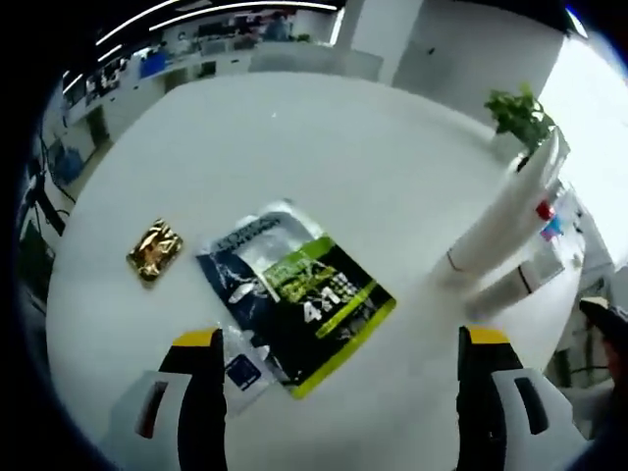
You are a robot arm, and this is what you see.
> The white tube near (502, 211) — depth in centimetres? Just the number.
11.4
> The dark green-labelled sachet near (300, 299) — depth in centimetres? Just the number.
16.2
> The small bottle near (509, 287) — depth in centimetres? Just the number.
13.0
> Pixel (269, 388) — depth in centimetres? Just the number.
11.9
